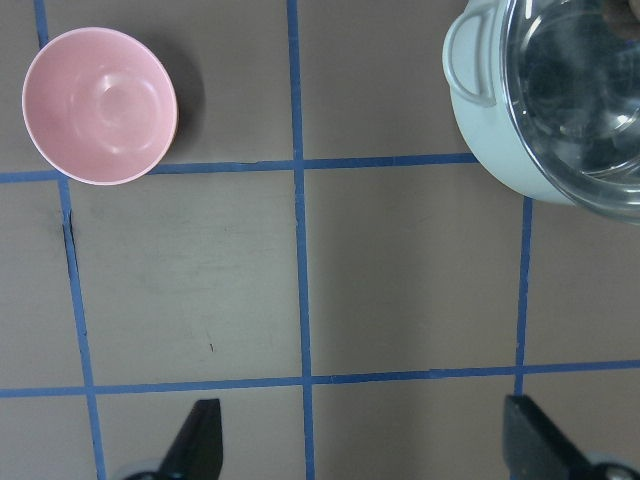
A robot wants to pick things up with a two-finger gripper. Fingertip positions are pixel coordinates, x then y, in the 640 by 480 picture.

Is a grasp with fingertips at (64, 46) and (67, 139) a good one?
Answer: No

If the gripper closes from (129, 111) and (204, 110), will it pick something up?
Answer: Yes

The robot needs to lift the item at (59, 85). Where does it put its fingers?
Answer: [[21, 82], [110, 104]]

